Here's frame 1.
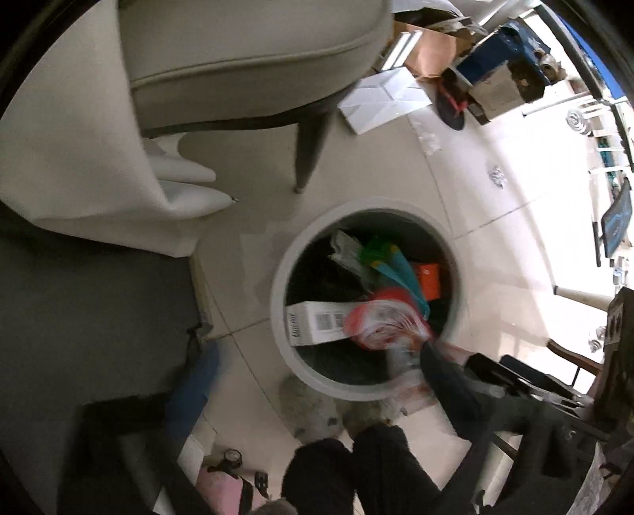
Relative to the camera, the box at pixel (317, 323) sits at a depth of 25.5 centimeters.
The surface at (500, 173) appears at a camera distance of 53.5 centimeters.
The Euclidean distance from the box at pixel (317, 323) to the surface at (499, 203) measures 66.4 centimeters.
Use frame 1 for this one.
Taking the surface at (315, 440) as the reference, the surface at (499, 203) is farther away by 10.0 centimeters.
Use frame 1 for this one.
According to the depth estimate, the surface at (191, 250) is 43.7 centimeters from the camera.
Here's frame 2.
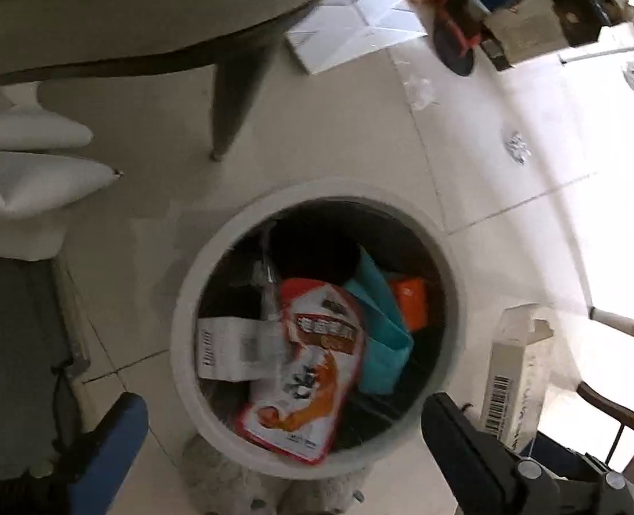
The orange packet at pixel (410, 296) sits 30.0 centimeters from the camera.
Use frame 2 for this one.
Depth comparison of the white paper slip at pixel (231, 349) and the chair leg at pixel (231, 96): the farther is the white paper slip.
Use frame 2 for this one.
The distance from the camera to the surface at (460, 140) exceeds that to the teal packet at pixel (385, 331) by 28.6 centimeters.
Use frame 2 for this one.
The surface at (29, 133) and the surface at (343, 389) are 33.4 centimeters apart.
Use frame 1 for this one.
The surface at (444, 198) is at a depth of 52.9 centimeters.
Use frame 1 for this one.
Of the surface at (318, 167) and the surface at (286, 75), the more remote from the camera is the surface at (318, 167).
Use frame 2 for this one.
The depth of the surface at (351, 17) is 46.1 centimeters.
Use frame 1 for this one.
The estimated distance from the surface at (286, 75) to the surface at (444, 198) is 56.6 centimeters.
